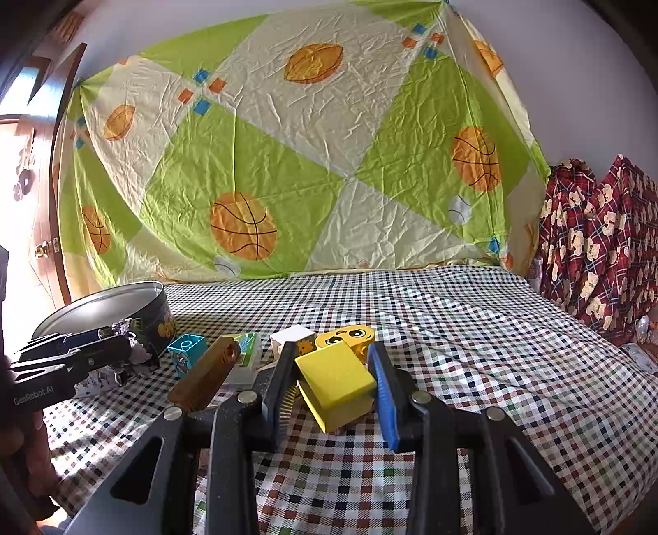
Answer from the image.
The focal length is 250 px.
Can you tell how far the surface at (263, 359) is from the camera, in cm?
About 26.7 centimetres.
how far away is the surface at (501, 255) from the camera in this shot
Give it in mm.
About 500 millimetres.
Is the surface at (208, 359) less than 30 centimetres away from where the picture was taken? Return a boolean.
True
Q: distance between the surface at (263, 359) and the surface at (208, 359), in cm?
About 9.1 centimetres.
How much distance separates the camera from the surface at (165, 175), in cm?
About 47.1 centimetres.
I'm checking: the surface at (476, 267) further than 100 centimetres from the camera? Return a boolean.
False
